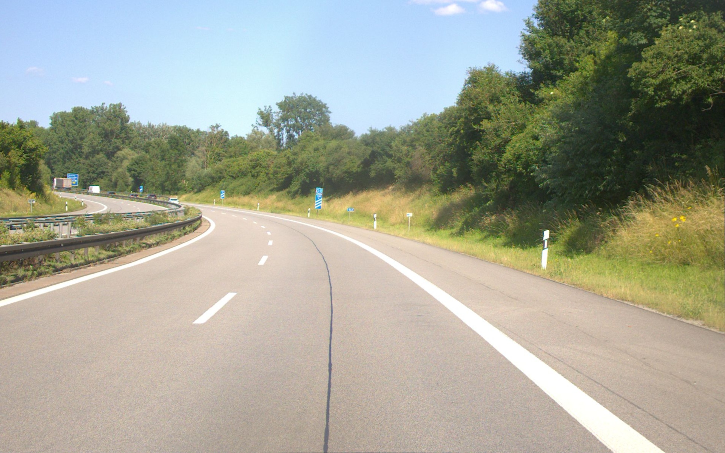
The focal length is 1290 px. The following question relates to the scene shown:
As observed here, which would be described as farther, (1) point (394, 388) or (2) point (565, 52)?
(2) point (565, 52)

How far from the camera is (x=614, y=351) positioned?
13.6 m

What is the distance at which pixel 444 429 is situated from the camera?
29.0ft

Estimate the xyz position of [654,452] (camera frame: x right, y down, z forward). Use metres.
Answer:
(1.84, 1.42, 8.05)

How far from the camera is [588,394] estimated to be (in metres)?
10.5

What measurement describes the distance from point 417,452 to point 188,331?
8110 millimetres

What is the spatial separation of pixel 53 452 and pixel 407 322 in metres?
9.24

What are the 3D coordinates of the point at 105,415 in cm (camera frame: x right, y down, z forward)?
(-190, 143, 963)

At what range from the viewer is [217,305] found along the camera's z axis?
19.6 meters

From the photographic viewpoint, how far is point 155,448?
8.22 meters

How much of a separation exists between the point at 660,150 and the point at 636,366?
3095 cm

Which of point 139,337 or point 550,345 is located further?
point 139,337

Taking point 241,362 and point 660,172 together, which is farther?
point 660,172

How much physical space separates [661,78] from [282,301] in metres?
18.3

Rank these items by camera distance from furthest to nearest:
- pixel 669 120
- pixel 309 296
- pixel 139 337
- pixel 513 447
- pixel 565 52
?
pixel 565 52
pixel 669 120
pixel 309 296
pixel 139 337
pixel 513 447

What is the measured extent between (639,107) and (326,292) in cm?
2264

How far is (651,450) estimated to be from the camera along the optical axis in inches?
321

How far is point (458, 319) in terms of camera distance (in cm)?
1731

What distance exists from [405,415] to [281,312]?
9.28m

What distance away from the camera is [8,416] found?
954 centimetres

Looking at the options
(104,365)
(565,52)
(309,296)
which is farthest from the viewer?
(565,52)

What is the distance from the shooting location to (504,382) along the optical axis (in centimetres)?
1120

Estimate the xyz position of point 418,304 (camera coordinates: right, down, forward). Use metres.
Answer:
(0.89, 1.26, 19.83)
